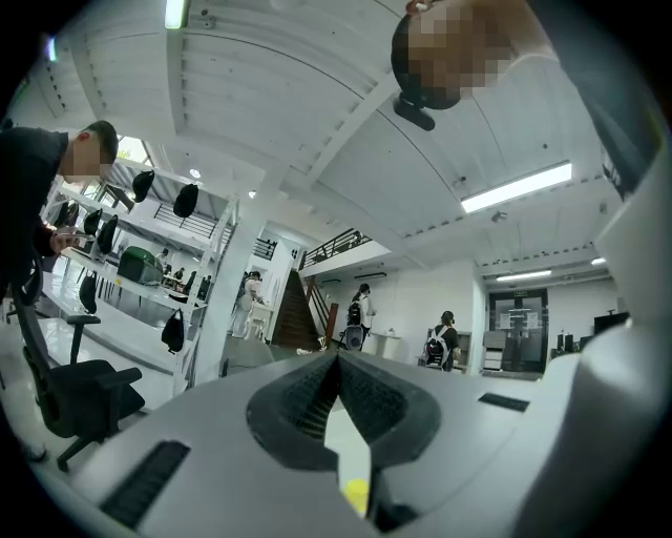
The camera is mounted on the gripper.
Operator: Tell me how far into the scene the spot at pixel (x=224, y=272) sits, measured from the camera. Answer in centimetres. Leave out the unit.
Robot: 132.3
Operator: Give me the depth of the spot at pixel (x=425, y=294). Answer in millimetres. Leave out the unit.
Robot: 3287
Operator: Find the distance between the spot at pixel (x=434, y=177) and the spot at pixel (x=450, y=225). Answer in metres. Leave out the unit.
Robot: 0.959
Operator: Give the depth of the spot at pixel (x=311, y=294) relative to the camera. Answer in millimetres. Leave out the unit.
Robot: 4934
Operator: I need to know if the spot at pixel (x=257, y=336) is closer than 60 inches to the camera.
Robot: no
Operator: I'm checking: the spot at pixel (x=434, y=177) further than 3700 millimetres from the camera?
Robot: no
